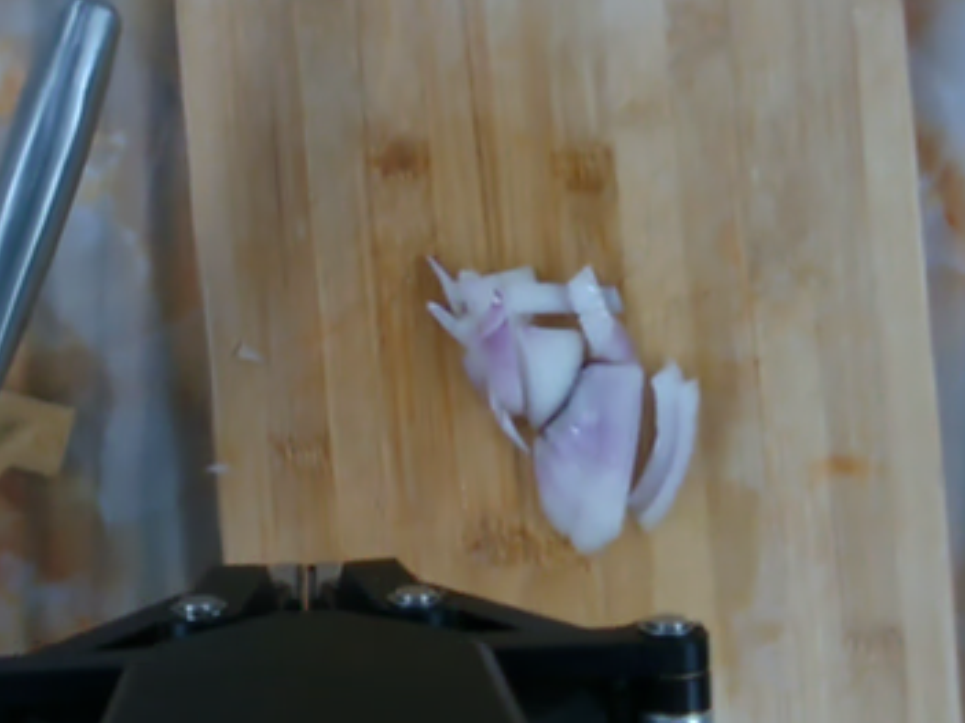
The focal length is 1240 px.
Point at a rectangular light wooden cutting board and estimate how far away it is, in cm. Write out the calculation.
Pixel: (364, 152)
Opposite edges: (213, 377), (925, 315)
Apparent size = √((925 - 213)² + (377 - 315)²) = 715 px
Actual size ≈ 23.3 cm
Depth = focal length × actual size / apparent size = 1240 × 23.3 / 715 = 40.4 cm
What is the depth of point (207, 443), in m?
0.423
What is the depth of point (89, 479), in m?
0.424
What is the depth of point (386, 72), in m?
0.405
